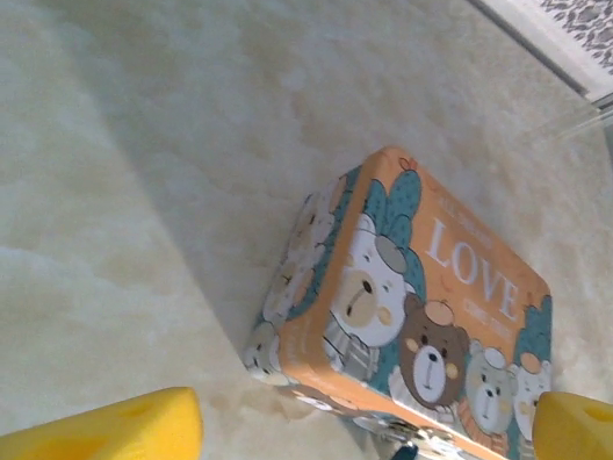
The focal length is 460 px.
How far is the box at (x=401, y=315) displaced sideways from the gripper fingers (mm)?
Just about 16mm right.
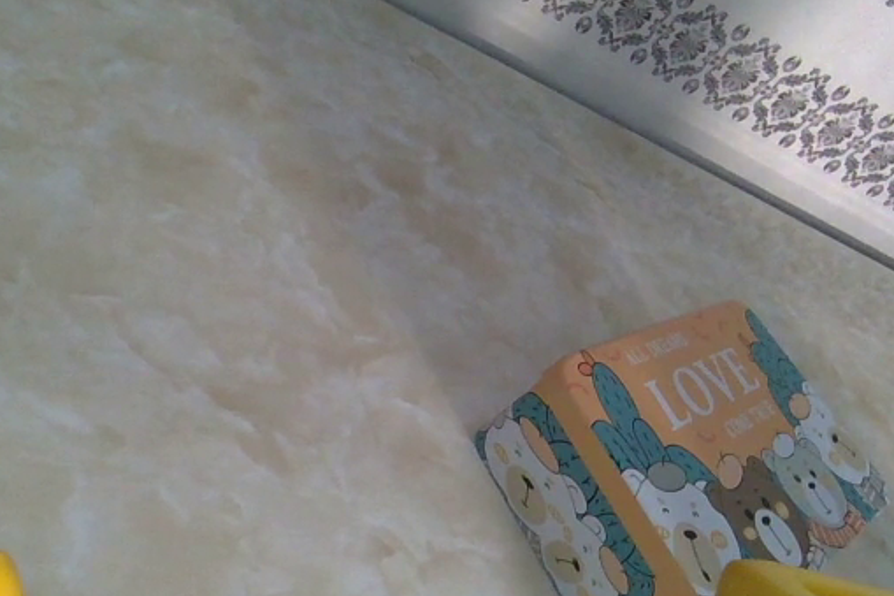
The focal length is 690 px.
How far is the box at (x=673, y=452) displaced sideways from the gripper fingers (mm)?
Just about 132mm right.
